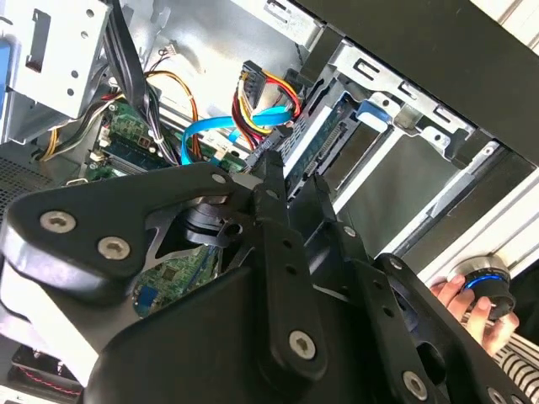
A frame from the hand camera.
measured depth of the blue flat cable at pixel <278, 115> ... 23 cm.
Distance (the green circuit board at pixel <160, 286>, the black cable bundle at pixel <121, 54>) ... 33 cm.
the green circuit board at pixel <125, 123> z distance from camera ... 33 cm.
